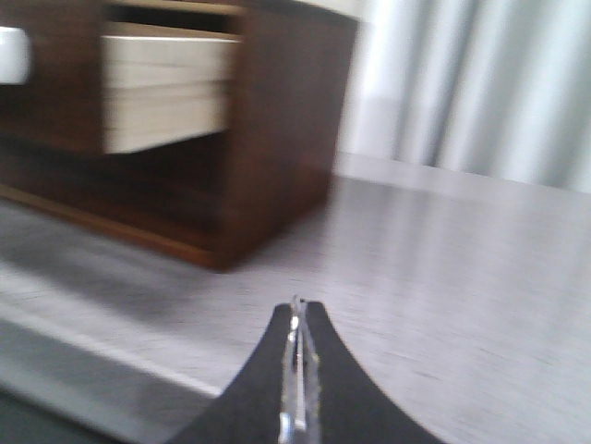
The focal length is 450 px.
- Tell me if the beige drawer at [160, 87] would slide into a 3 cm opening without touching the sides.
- nope
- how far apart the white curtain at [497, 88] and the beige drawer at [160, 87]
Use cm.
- Best guess: 59.4 cm.
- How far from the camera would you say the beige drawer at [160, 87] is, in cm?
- Its depth is about 28.3 cm.
